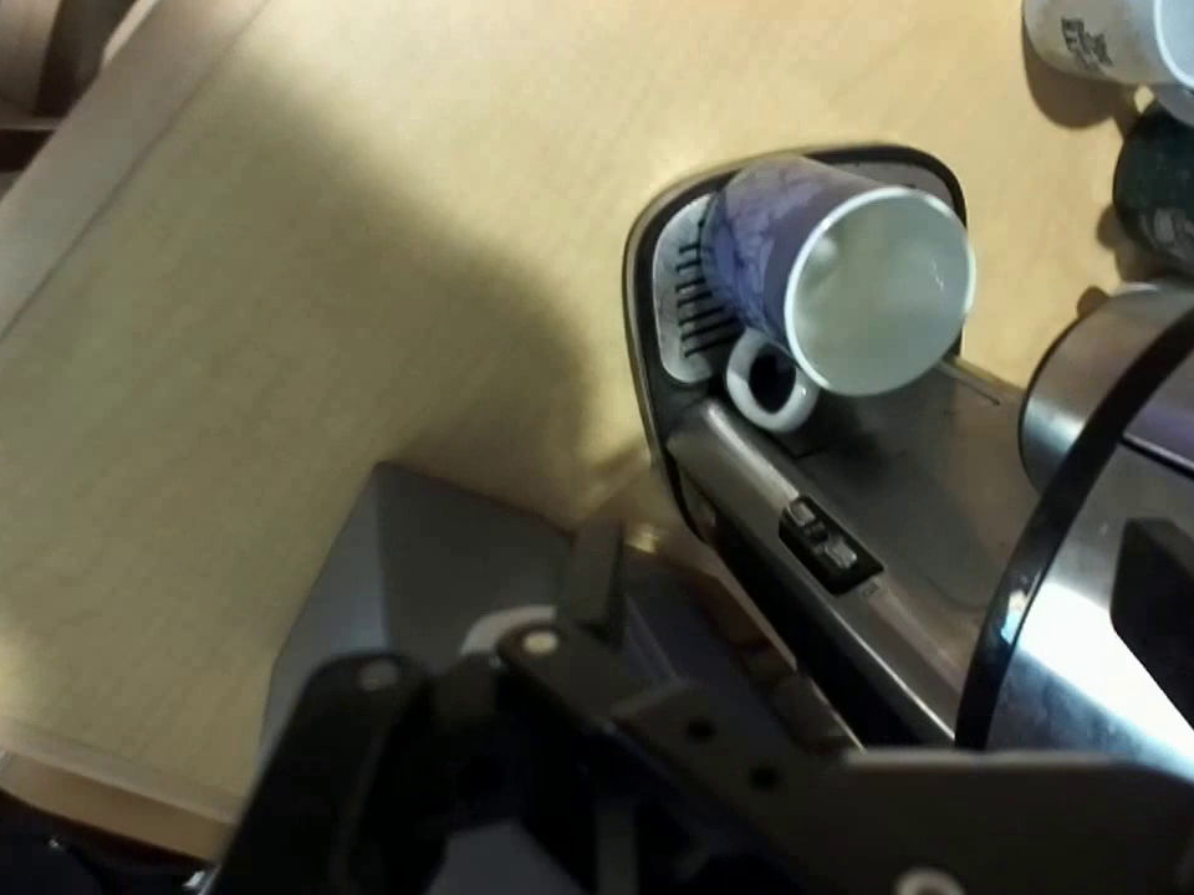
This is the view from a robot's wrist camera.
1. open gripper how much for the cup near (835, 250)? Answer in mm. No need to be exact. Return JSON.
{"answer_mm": 100}
